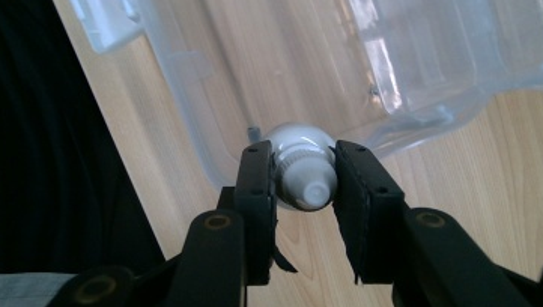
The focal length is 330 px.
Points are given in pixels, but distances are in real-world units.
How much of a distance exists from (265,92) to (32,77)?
0.197 m

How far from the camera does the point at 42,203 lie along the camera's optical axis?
0.954 feet

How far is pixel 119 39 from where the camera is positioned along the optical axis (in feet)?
0.682

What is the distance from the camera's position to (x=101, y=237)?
13.75 inches

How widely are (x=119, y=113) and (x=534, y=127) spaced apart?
39.1 cm

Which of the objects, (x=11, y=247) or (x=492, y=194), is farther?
(x=492, y=194)

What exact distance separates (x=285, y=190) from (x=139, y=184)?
0.232m

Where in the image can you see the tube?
(300, 161)

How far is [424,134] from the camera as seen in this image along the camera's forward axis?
0.306 meters

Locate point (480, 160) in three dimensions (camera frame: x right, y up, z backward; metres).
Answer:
(0.203, -0.007, -0.313)

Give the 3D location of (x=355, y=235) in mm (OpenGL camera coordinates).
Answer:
(21, -20, -81)

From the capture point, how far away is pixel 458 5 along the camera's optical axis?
0.960ft

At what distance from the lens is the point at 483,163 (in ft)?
1.030

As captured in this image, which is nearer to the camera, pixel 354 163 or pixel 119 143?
pixel 354 163

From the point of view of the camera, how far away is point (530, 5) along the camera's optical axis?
0.976 feet

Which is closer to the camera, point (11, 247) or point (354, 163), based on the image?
point (354, 163)

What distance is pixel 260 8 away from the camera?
0.281 metres

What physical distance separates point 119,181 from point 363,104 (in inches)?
10.14

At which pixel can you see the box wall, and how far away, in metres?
[378,38], 0.291 metres
